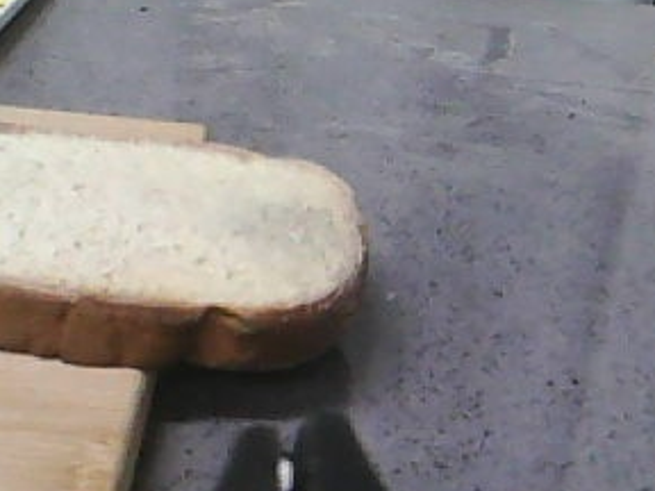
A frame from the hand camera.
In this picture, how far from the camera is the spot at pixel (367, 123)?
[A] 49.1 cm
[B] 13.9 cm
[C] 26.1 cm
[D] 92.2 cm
A
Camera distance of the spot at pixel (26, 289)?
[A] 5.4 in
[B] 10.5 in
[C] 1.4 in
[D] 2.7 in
B
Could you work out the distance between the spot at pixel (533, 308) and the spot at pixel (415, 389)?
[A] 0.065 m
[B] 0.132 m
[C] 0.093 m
A
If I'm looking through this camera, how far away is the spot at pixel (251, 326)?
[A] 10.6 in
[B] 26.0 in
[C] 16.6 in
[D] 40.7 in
A
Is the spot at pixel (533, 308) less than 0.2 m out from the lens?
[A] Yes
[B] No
B
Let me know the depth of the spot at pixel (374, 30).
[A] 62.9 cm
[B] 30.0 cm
A
